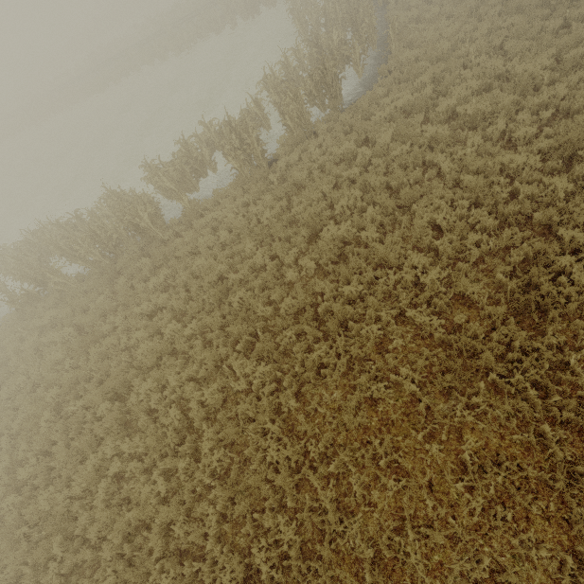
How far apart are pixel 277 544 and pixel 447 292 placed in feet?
21.1

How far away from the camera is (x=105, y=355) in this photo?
1049cm

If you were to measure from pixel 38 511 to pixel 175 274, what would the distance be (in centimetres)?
747

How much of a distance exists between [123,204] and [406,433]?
1319cm

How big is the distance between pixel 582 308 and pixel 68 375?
1405cm

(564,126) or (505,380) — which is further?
(564,126)

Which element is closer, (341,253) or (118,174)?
(341,253)

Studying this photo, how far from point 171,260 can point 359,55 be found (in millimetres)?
11464

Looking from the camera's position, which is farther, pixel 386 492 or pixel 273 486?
pixel 273 486

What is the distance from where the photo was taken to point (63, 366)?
1084 centimetres

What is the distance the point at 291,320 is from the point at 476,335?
174 inches

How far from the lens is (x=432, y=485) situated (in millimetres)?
5546

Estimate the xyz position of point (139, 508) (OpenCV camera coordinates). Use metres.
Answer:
(-3.48, 4.94, 6.94)

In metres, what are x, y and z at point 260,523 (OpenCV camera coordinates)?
(-0.65, 4.78, 6.29)

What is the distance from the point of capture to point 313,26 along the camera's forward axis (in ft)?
55.2

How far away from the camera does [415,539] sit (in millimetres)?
4920

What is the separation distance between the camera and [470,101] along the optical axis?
379 inches

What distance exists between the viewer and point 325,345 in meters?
7.12

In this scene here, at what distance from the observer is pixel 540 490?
4988 mm

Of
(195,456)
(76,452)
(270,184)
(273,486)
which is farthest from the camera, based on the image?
(270,184)

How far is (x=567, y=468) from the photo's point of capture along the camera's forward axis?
500 cm

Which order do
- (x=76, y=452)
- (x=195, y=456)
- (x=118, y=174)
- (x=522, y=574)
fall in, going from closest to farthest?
(x=522, y=574)
(x=195, y=456)
(x=76, y=452)
(x=118, y=174)
